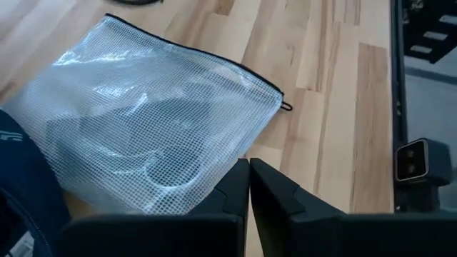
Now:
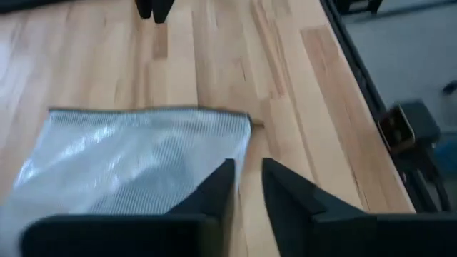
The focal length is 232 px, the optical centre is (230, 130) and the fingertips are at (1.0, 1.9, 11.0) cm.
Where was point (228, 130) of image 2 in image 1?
[260, 97]
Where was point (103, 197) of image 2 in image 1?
[128, 105]
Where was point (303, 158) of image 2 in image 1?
[314, 154]
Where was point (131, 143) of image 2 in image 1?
[169, 72]
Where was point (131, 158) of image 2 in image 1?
[165, 84]
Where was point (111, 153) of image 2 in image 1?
[148, 72]
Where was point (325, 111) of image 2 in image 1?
[351, 122]
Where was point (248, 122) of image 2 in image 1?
[280, 100]
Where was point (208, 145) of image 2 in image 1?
[237, 102]
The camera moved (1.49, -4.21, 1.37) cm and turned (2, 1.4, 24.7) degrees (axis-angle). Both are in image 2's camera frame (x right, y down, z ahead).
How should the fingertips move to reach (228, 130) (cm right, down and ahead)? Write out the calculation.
In image 1: (260, 97)
Lens distortion: small
With the camera's turn undone = (260, 97) rotated by (-2, -1.4, -24.7) degrees = (240, 97)
Disparity in y = 97 − 130 = -33 px
Pixels from centre = 97 − 130 = -33 px
Depth = (focal length × move down − pixels from centre × move ahead) ÷ disparity = (232 × (-4.21) − (-33) × 1.37) ÷ (-33) = (-976.72 − (-45.21)) ÷ (-33) = -931.51 ÷ (-33) = 28.2 cm
Right of the camera = (x − centre x) × depth ÷ focal length = (228 − 230) × 28.2 ÷ 232 = -0.2 cm
Down from the camera = (y − centre y) × depth ÷ focal length = (130 − 130) × 28.2 ÷ 232 = 0.0 cm
From the fingertips = (right, down, depth) − fingertips = (-0.2, 0.0, 28.2) − (1.0, 1.9, 11.0) = (-1.2, -1.9, 17.2) cm
Between the fingers? no
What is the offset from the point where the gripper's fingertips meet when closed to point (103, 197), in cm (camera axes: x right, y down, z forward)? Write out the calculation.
In image 1: (128, 105)
Lens distortion: small
With the camera's turn undone = (128, 105) rotated by (-2, -1.4, -24.7) degrees = (122, 159)
Disparity in y = 159 − 197 = -38 px
Pixels from centre = 159 − 130 = 29 px
Depth = (focal length × move down − pixels from centre × move ahead) ÷ disparity = (232 × (-4.21) − 29 × 1.37) ÷ (-38) = (-976.72 − 39.73) ÷ (-38) = -1016.45 ÷ (-38) = 26.7 cm
Right of the camera = (x − centre x) × depth ÷ focal length = (103 − 230) × 26.7 ÷ 232 = -14.6 cm
Down from the camera = (y − centre y) × depth ÷ focal length = (197 − 130) × 26.7 ÷ 232 = 7.7 cm
From the fingertips = (right, down, depth) − fingertips = (-14.6, 7.7, 26.7) − (1.0, 1.9, 11.0) = (-15.6, 5.8, 15.7) cm
Between the fingers? no
